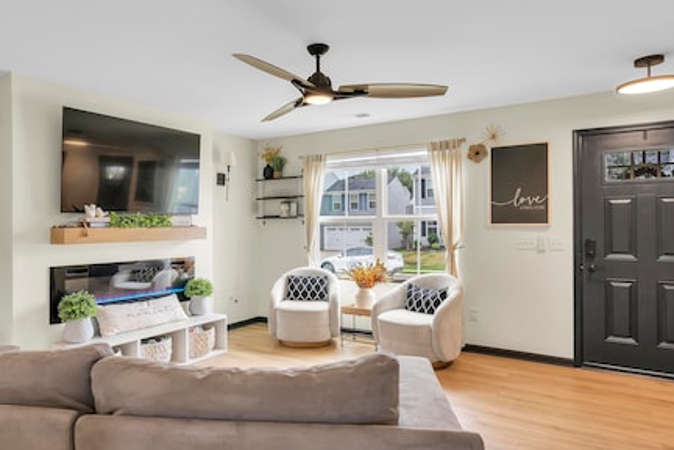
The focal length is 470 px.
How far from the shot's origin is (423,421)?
1.52 meters

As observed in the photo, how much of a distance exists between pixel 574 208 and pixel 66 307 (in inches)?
172

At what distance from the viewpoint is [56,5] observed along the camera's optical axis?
234 cm

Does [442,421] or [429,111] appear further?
[429,111]

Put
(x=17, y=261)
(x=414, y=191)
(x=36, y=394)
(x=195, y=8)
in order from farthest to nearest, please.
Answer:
(x=414, y=191), (x=17, y=261), (x=195, y=8), (x=36, y=394)

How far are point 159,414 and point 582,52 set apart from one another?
3350mm

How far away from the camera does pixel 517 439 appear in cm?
295

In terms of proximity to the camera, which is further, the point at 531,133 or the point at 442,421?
the point at 531,133

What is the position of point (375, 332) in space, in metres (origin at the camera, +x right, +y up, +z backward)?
(0.34, -1.00, -4.50)

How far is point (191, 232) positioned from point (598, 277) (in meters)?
3.77

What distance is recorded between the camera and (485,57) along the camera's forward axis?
3326 millimetres

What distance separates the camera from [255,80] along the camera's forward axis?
11.9ft

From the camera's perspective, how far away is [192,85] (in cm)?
373

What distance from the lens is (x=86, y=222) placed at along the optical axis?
375 cm

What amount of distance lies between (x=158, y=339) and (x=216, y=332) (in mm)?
630

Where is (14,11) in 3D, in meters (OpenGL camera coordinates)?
(-1.72, 1.14, -2.38)

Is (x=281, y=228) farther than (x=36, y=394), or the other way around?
(x=281, y=228)

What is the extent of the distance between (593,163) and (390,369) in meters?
3.73

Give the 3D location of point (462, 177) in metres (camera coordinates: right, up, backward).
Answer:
(1.25, 0.48, -4.94)

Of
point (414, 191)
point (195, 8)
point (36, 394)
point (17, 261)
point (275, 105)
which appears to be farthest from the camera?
point (414, 191)

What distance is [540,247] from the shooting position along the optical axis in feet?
15.0

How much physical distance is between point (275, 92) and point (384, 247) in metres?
2.30

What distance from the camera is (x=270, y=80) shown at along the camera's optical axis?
3638 millimetres
